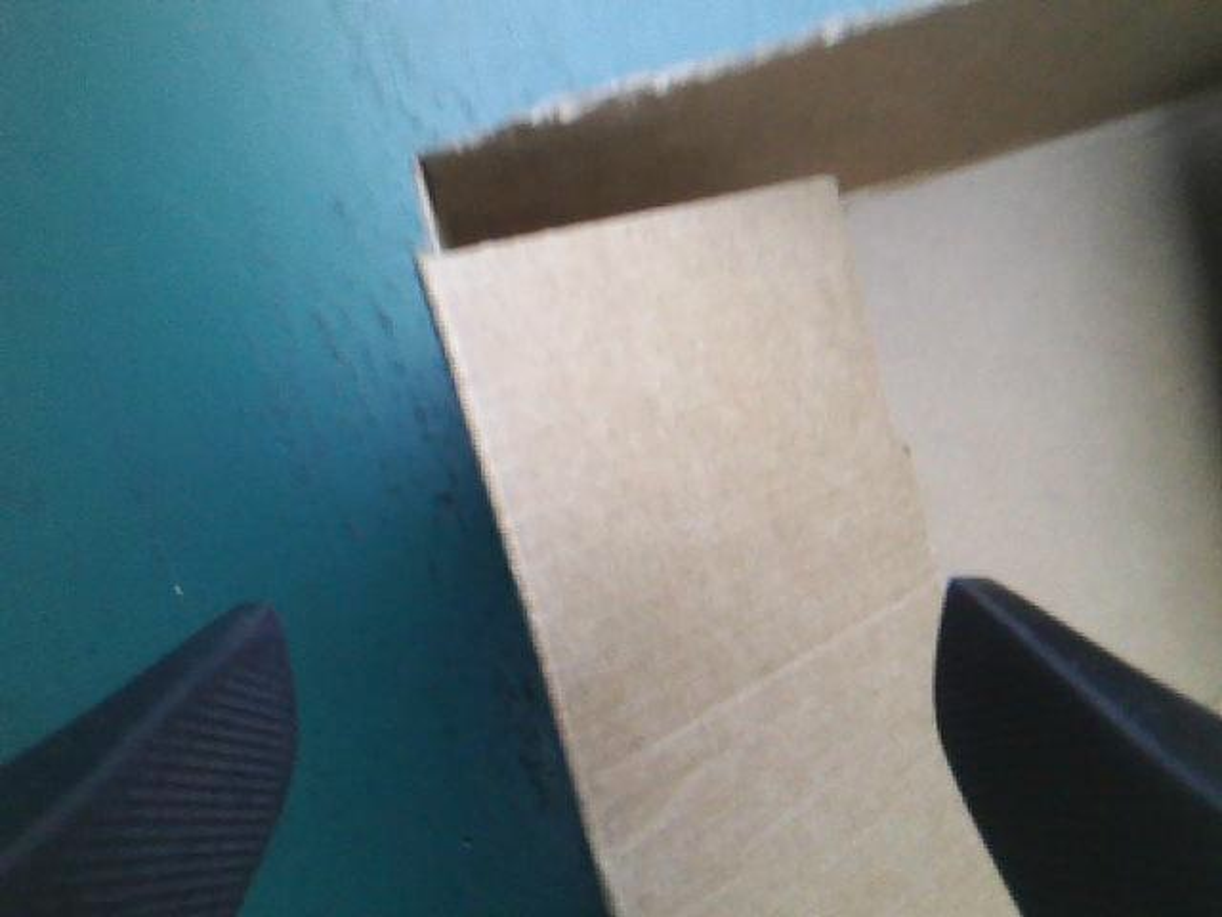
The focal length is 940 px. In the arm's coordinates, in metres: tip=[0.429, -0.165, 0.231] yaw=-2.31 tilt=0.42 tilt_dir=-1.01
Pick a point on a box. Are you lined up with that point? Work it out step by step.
Box: at (825, 325)
Where the gripper would land: (586, 609)
Gap right in the image ≈ 0.053 m
Gap up in the image ≈ 0.051 m
Image right, in the arm's axes = (cos(yaw), sin(yaw)) = (cos(-2.31), sin(-2.31)) = (-0.674, -0.739)
Image up, in the arm's axes = (-sin(yaw), cos(yaw)) = (0.739, -0.674)
Move = gap right × image right + gap up × image up = 0.053 × (-0.674, -0.739) + 0.051 × (0.739, -0.674) = (0.002, -0.074) m
New position = tip + move = (0.429, -0.165) + (0.002, -0.074) = (0.431, -0.239) m
Distance to move = √(0.002² + (-0.074)²) = 0.074 m
Lined up (within 0.02 m)? 0.074 ≥ 0.02, so no
